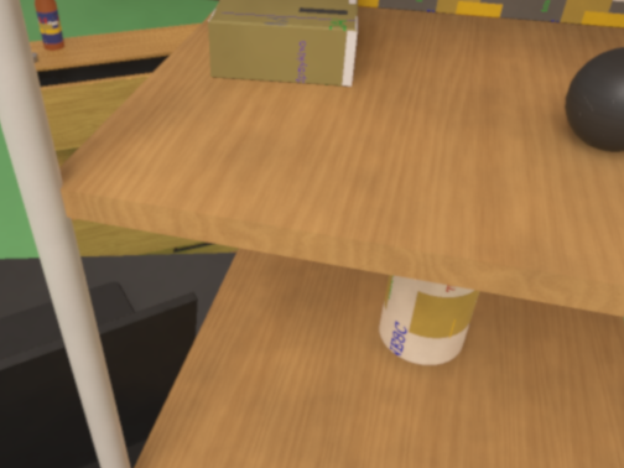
**Please tell me the depth of the box at (286, 25) as seen from the camera. (in mm) A rough figure will do.**
282mm

**Distance from pixel (94, 253) to the ball at (622, 99)? (in mm) A rough figure will do.**
1461mm

**The ball at (622, 99) and pixel (41, 312): which is further from the camera?**
pixel (41, 312)

**What's the distance from my viewpoint to pixel (469, 255)? (in mm) A rough figure will do.**
203mm

**Is pixel (575, 306) more remote from the camera than pixel (258, 317)?**
no

**Hey, which is nearer the camera, pixel (113, 240) or the laptop at (14, 406)?**
the laptop at (14, 406)

**Can you tell how far pixel (94, 253) is from the camera? (in mm) A rough figure will do.**
1536mm

